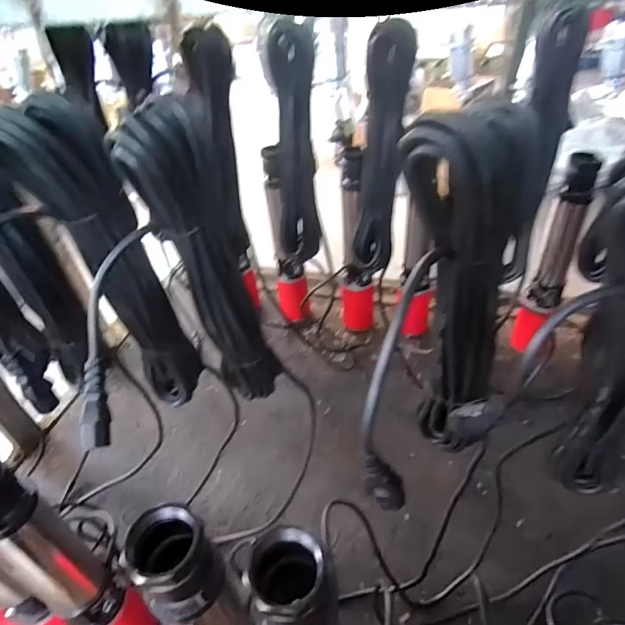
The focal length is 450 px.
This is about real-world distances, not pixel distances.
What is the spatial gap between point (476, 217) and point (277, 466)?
69.7 centimetres

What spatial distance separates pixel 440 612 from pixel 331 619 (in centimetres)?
40.5

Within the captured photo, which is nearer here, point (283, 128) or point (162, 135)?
point (162, 135)

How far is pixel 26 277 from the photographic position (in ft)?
1.504

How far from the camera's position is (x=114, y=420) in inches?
35.81

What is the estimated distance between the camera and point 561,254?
0.260 m

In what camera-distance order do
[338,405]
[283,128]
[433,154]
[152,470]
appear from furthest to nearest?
[338,405] → [152,470] → [283,128] → [433,154]

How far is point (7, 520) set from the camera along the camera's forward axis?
40.4cm

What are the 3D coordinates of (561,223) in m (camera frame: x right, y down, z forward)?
(0.137, -0.049, 0.248)

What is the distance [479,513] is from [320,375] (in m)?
0.414

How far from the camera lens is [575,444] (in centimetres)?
40.7

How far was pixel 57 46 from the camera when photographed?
67.7 centimetres

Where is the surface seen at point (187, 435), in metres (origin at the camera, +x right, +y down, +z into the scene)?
(-0.253, 0.248, 0.909)

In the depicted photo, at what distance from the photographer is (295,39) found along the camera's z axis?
604 mm

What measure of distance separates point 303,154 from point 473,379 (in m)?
0.448

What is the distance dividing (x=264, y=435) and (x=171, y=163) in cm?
65.8

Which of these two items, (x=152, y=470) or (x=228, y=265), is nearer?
(x=228, y=265)

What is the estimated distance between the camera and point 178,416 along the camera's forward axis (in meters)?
0.958

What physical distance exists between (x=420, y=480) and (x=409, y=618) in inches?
9.71

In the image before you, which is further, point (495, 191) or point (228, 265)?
point (228, 265)

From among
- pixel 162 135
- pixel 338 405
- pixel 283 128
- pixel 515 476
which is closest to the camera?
pixel 162 135

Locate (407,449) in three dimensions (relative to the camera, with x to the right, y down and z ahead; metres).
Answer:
(0.183, 0.265, 0.871)

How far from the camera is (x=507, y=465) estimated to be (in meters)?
0.753
